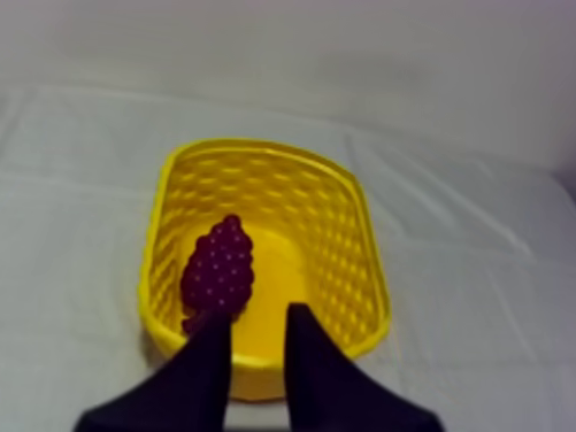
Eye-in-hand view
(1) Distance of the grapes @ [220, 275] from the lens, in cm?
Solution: around 35.8 cm
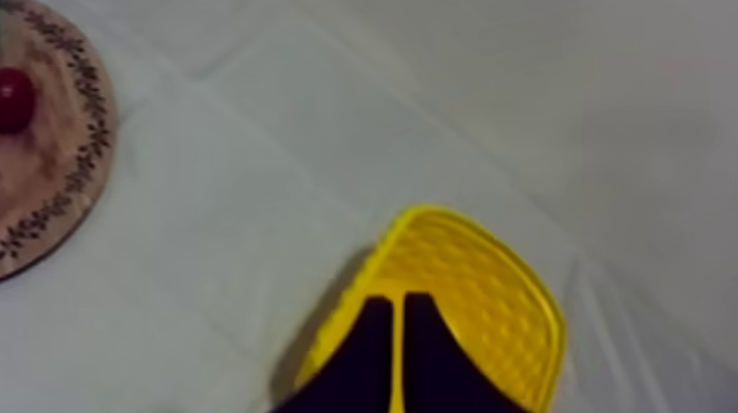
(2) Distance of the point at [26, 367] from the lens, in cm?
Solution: around 34.2 cm
